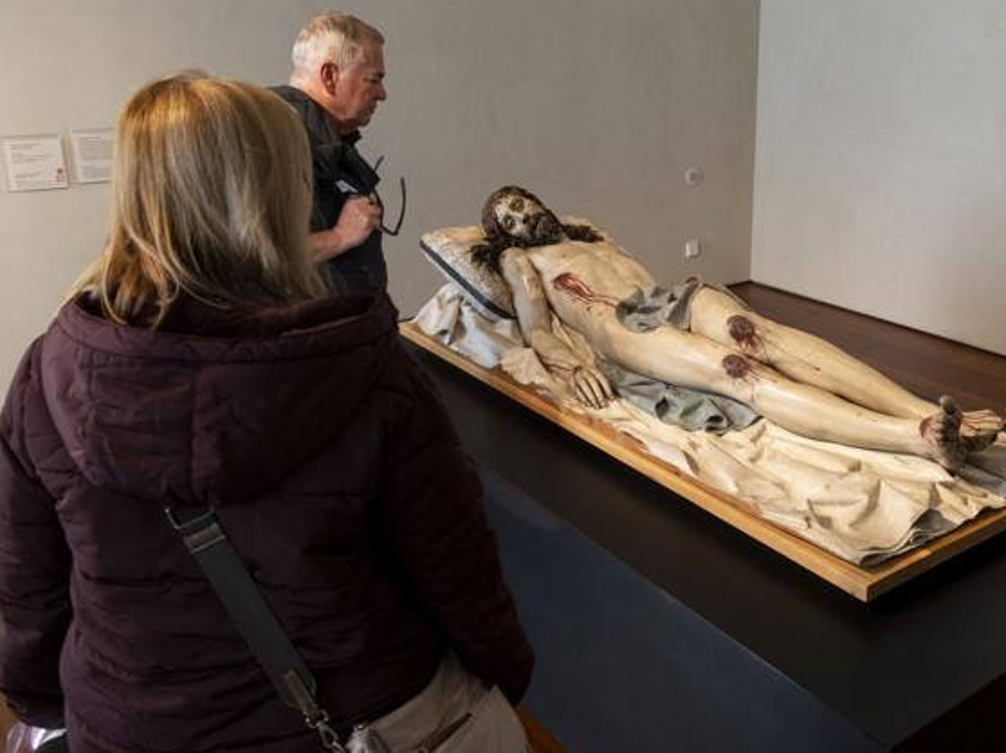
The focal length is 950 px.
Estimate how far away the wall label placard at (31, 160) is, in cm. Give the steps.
Edges: (3, 163), (67, 163)
Real size ≈ 24.2 cm
Apparent size = 67 - 3 = 64 px
Distance from the camera = focal length × real size / apparent size = 950 × 24.2 / 64 = 359.2 cm
